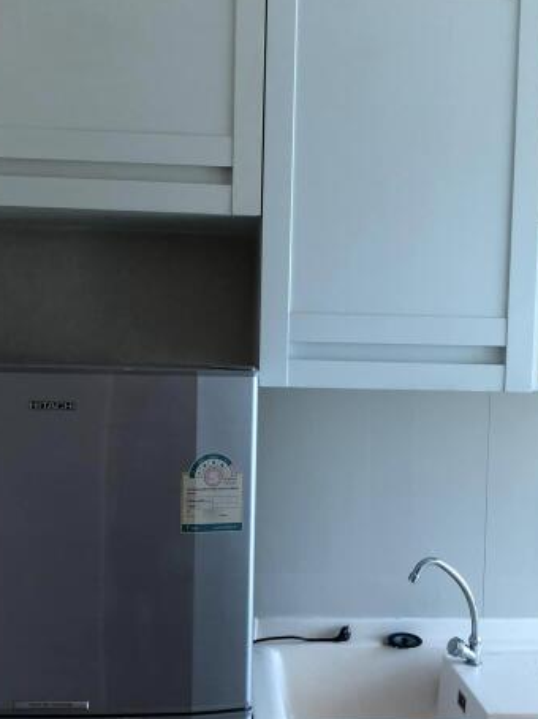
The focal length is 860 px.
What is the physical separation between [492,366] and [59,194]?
916mm

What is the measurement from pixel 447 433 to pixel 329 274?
1.92 feet

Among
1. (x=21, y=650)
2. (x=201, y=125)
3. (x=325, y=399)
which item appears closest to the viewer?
(x=21, y=650)

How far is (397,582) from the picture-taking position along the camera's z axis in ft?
6.69

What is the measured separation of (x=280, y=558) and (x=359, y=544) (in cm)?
19

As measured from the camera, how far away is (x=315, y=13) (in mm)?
1678

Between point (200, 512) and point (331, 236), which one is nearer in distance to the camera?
point (200, 512)

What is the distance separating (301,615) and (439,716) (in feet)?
1.27

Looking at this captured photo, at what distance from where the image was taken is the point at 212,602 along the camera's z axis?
138cm

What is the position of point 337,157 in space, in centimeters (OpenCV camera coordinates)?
(13, -39, 168)

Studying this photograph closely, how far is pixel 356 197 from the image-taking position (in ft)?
5.53

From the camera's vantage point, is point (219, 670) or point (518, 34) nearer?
point (219, 670)

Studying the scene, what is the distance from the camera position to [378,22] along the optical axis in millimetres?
1689

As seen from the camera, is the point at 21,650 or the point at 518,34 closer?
the point at 21,650

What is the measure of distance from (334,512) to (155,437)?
779 mm

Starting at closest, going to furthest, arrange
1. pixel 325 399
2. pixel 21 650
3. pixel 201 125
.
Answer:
pixel 21 650
pixel 201 125
pixel 325 399

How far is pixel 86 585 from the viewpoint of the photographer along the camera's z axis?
1.36m

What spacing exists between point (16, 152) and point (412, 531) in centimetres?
122

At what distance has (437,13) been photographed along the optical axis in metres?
1.70

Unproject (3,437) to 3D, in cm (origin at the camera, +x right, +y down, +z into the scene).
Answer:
(-42, 12, 136)

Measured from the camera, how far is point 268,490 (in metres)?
2.02

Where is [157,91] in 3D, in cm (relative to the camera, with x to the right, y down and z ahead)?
(-21, -51, 166)

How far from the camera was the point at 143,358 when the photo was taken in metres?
2.03
